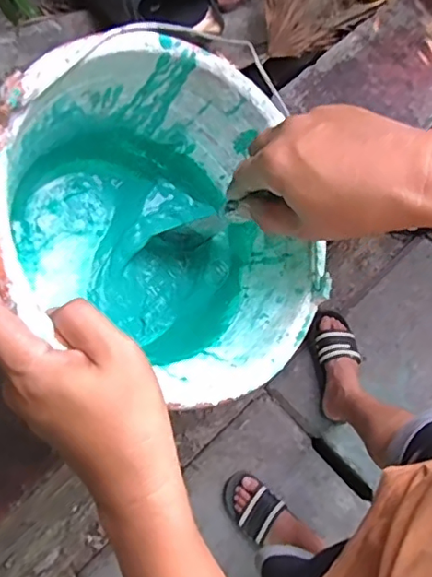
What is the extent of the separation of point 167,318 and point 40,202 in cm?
14.7

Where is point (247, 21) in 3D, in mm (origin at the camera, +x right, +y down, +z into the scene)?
(36, -305, 628)

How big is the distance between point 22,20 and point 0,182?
0.328m

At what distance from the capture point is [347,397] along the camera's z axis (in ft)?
3.921

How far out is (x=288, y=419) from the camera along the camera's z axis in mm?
1339

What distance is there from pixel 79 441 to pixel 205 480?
1.074 meters

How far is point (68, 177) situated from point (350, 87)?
0.316 metres

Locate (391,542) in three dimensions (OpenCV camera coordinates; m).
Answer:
(0.135, 0.196, 0.418)

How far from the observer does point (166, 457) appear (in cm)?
29.0

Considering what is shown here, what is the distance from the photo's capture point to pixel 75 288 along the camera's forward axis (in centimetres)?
46.8

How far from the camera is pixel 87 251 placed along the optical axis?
48.0 cm

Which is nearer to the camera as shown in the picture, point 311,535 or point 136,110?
point 136,110

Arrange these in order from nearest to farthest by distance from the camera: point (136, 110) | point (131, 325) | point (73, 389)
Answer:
1. point (73, 389)
2. point (136, 110)
3. point (131, 325)

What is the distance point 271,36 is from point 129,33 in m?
0.299

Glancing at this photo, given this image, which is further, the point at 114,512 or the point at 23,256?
the point at 23,256

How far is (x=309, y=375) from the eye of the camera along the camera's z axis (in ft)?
4.445

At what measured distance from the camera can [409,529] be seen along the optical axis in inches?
15.94

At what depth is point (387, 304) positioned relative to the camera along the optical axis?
1.403 metres

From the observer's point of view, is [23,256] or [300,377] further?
[300,377]

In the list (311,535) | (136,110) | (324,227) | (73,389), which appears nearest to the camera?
(73,389)

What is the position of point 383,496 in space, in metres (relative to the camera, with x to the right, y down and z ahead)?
(0.166, 0.205, 0.534)

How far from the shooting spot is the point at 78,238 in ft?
1.569

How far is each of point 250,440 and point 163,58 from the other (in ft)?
3.506
